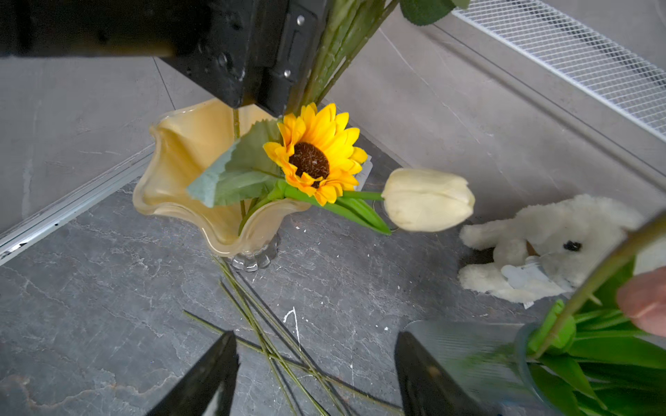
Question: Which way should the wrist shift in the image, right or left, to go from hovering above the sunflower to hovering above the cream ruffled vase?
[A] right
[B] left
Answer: B

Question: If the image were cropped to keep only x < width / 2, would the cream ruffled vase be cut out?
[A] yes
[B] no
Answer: B

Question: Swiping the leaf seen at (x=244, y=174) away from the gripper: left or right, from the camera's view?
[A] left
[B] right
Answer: A

